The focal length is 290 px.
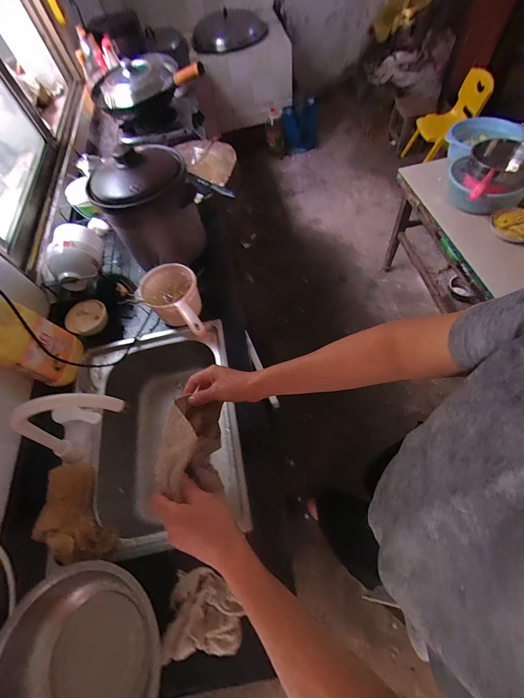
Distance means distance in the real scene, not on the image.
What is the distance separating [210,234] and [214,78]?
0.982m

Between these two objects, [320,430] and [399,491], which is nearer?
[399,491]

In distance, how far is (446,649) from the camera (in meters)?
0.211

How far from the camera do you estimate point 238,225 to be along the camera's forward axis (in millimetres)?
1887

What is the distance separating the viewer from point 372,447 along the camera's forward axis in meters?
1.322

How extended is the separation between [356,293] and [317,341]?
0.356 metres

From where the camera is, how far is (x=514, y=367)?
0.760 ft

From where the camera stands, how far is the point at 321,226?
6.213 feet

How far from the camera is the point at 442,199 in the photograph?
122.7 cm

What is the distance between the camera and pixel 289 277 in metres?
1.695

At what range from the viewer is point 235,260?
5.749ft

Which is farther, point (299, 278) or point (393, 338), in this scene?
point (299, 278)

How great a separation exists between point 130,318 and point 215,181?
1.824 ft

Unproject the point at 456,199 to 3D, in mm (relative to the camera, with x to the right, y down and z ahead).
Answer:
(651, -498, 971)

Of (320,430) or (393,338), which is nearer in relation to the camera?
(393,338)

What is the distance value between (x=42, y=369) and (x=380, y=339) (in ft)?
2.440

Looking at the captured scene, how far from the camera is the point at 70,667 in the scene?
0.494 metres

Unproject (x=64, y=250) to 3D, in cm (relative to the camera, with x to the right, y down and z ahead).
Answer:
(-52.8, -26.5, 77.8)

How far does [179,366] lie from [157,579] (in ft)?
1.902

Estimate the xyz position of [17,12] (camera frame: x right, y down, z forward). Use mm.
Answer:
(-989, -1363, 1177)

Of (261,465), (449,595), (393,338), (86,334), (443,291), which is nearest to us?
(449,595)

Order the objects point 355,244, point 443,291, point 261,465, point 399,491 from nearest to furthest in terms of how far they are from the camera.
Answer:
point 399,491
point 261,465
point 443,291
point 355,244

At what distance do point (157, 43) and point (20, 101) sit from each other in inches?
55.69
